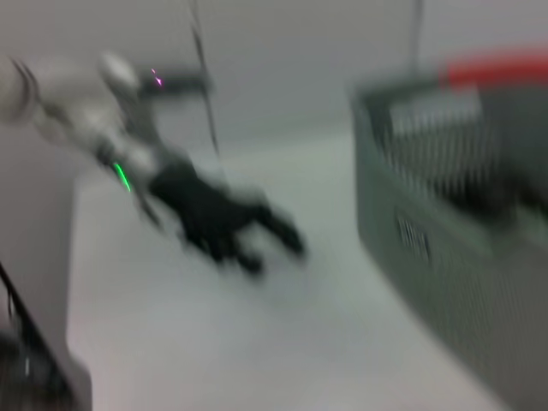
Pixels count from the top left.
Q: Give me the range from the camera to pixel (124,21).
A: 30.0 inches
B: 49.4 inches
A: A: 30.0 inches
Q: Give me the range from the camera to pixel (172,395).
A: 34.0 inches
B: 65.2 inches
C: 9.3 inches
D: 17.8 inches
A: D: 17.8 inches
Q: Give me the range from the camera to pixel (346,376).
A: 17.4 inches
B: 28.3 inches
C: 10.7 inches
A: A: 17.4 inches
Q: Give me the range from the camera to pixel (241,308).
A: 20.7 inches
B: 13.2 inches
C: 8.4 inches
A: A: 20.7 inches
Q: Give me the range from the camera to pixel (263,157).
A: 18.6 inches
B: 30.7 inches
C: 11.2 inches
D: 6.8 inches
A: B: 30.7 inches
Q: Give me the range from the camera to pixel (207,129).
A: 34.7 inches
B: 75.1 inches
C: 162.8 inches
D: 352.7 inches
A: A: 34.7 inches
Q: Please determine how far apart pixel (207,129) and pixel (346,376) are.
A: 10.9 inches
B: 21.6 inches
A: B: 21.6 inches
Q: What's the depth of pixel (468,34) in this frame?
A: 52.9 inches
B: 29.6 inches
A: B: 29.6 inches
